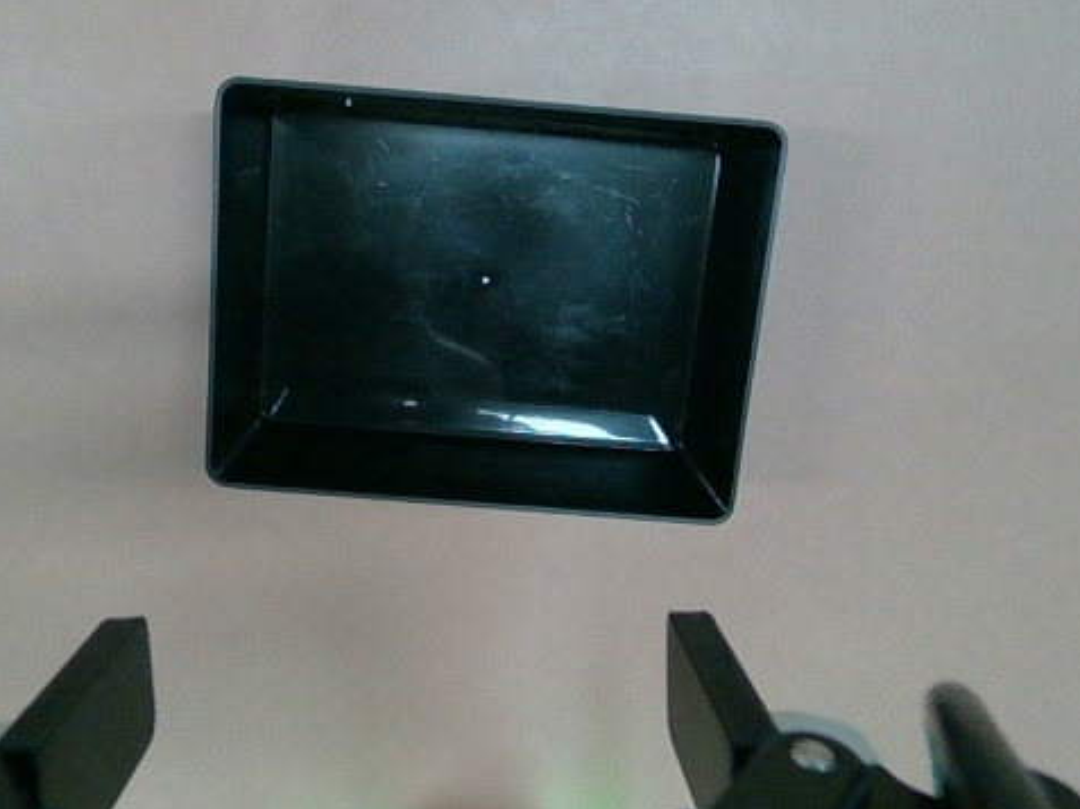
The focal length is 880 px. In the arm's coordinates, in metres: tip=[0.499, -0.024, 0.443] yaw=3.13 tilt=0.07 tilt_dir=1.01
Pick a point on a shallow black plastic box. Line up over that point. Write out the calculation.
Shallow black plastic box: at (490, 304)
Spot straight below the gripper: (469, 281)
Gap right in the image ≈ 0.013 m
Gap up in the image ≈ -0.017 m
Image right, in the arm's axes = (cos(yaw), sin(yaw)) = (cos(3.13), sin(3.13)) = (-1.000, 0.012)
Image up, in the arm's axes = (-sin(yaw), cos(yaw)) = (-0.012, -1.000)
Move = gap right * image right + gap up * image up = 0.013 * (-1.000, 0.012) + (-0.017) * (-0.012, -1.000) = (-0.013, 0.017) m
Target = tip + move = (0.499, -0.024) + (-0.013, 0.017) = (0.486, -0.007) m
Length of the move = sqrt((-0.013)^2 + 0.017^2) = 0.021 m
Already lined up (within 0.02 m)? 0.021 >= 0.02, so no
